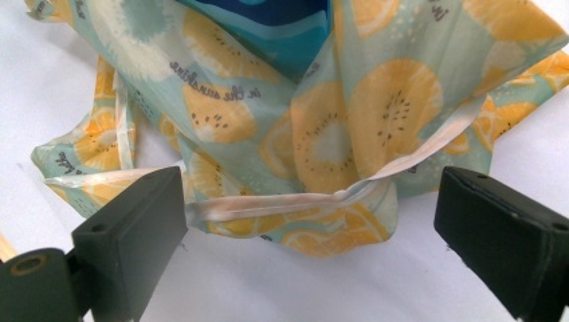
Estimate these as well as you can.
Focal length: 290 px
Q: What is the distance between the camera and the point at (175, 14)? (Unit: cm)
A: approx. 10.7 cm
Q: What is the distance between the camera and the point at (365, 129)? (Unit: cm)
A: approx. 10.5 cm
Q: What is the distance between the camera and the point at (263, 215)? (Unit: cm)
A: approx. 9.6 cm
